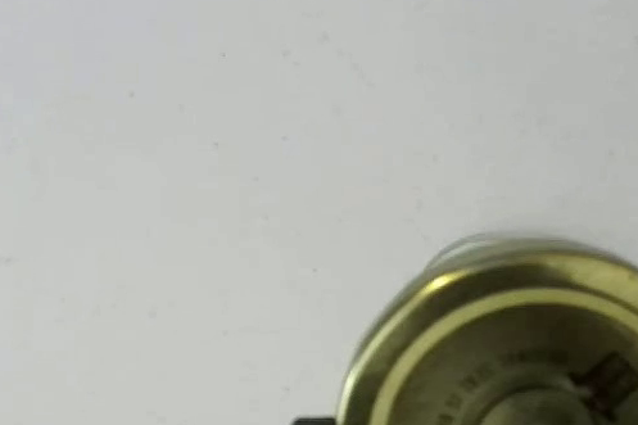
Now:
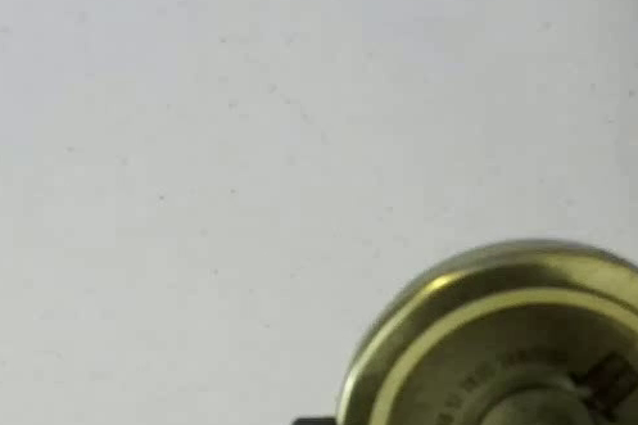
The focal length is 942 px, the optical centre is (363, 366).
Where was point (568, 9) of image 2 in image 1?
out of view
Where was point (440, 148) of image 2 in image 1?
[486, 99]
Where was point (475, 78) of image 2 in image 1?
[522, 31]
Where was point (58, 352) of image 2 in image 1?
[114, 292]
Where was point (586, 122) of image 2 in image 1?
[629, 75]
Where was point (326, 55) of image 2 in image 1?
[377, 6]
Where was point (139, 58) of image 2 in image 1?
[196, 7]
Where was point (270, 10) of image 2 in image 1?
out of view
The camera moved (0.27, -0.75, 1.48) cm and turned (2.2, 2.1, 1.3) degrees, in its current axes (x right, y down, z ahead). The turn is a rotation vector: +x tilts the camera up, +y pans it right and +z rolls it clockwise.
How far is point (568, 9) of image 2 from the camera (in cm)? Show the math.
Same point in image 1: out of view, so can't triangulate
Estimated depth ≈ 32.3 cm
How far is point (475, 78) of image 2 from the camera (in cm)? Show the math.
Same point in image 1: (522, 31)
Lens distortion: small
Corrected for the turn = (522, 31) rotated by (-2.2, -2.1, -1.3) degrees = (478, 70)
Parallax in y = 70 - 78 = -8 px, too small to triangulate
Estimated depth ≈ 33.3 cm
